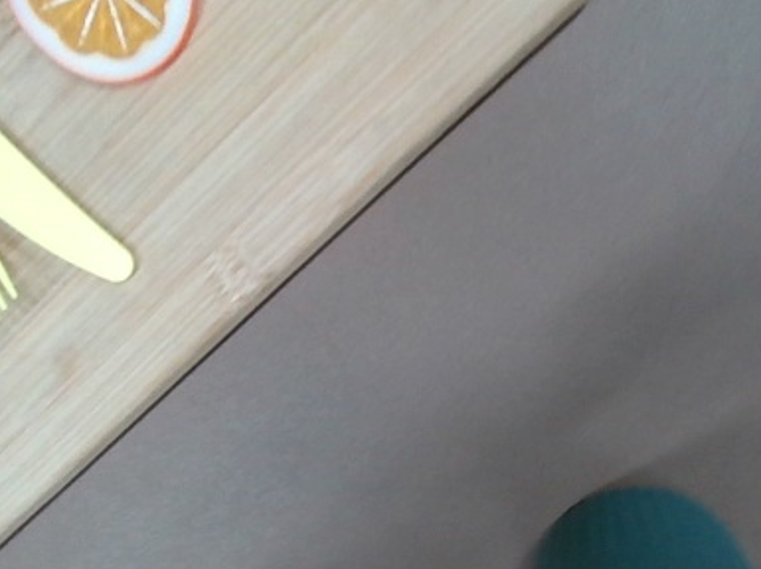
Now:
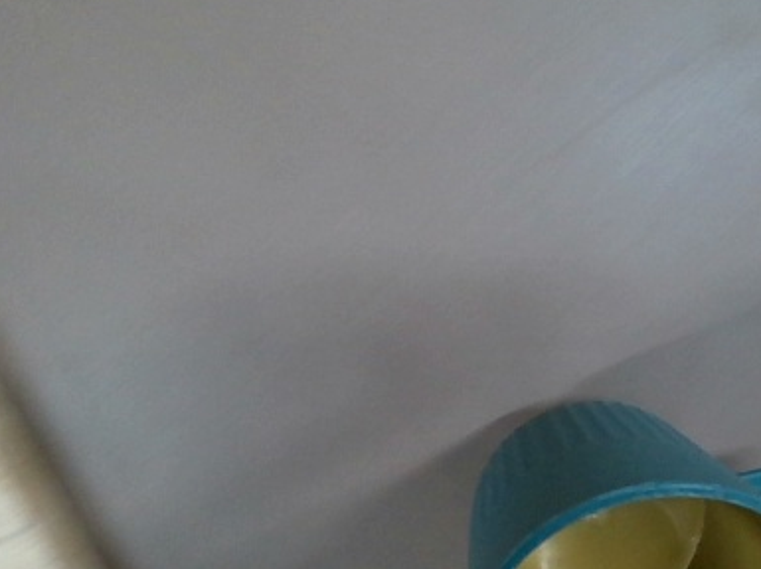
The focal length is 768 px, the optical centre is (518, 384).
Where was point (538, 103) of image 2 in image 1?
out of view
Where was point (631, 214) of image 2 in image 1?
out of view
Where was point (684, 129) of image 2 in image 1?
out of view
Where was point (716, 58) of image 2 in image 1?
out of view
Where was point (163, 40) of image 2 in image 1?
out of view
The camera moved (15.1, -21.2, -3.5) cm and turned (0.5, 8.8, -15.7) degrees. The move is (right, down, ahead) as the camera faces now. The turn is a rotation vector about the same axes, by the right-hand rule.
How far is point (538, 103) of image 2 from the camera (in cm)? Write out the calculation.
In image 1: out of view, so can't triangulate
Estimated depth ≈ 24.0 cm
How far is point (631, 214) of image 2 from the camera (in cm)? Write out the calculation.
In image 1: out of view, so can't triangulate
Estimated depth ≈ 24.7 cm
